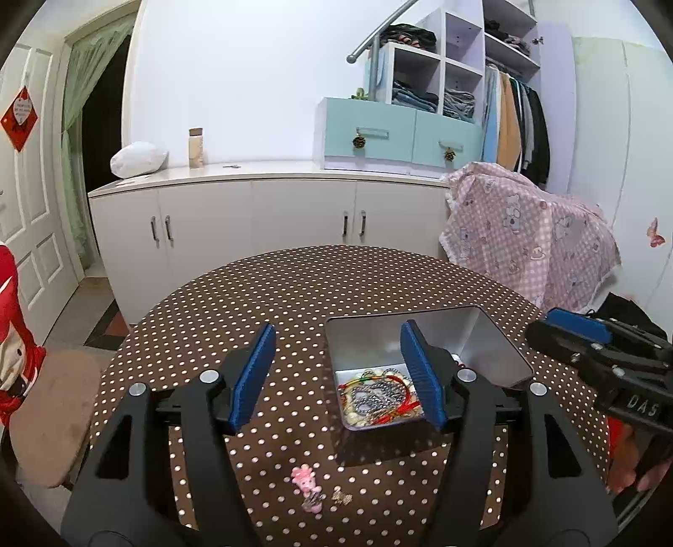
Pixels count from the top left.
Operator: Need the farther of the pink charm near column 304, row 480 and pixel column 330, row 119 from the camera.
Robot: pixel column 330, row 119
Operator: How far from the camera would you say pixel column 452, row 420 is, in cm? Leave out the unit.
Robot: 6.0
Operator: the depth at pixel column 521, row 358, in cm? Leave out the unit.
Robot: 14.9
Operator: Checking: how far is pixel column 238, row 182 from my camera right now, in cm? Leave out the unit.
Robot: 83.5
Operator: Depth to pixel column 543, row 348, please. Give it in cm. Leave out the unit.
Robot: 11.2
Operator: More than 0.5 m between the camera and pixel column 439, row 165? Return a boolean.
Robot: True
